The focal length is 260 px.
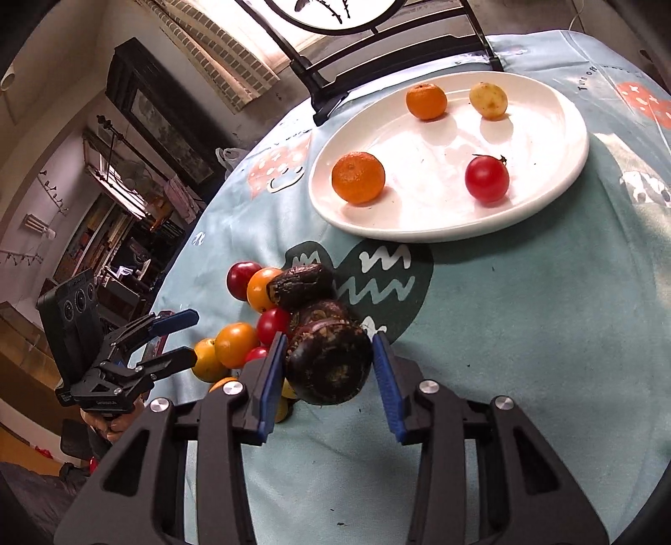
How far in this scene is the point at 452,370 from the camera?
11.3cm

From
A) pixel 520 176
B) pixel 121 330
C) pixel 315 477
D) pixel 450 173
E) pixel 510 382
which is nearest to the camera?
pixel 510 382

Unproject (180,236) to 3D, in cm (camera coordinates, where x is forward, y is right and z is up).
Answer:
(298.9, -201.8, 49.4)

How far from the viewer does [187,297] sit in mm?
359

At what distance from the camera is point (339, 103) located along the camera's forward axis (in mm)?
482

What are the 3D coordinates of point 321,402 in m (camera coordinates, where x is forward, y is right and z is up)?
(0.106, -0.005, -0.058)

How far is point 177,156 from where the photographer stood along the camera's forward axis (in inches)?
58.06

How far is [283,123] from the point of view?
2.014 feet

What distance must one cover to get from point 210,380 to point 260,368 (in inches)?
5.60

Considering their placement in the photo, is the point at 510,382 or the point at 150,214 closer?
the point at 510,382

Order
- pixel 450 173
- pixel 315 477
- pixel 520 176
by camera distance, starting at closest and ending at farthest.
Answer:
pixel 315 477, pixel 520 176, pixel 450 173

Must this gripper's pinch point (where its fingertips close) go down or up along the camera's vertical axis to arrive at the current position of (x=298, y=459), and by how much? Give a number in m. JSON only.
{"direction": "down", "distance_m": 0.078}

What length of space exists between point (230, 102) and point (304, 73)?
34.68 inches

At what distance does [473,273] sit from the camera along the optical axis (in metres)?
0.131

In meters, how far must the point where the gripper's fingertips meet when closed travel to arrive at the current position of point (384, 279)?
0.060

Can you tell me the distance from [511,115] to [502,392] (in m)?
0.234

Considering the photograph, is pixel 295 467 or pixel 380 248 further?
pixel 380 248

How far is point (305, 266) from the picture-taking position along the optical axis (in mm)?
171

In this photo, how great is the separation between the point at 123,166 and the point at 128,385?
2.653 metres

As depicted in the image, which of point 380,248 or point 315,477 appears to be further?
point 380,248

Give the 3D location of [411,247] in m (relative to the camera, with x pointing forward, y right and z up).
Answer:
(0.169, 0.053, 0.017)

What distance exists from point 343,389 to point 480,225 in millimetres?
100

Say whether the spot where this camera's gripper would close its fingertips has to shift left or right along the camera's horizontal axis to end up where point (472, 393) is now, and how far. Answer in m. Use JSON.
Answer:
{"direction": "right", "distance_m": 0.065}

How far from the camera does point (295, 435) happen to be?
0.458 ft

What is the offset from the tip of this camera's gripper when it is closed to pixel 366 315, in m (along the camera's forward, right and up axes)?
(0.033, 0.021, 0.010)

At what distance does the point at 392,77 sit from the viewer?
1.302 ft
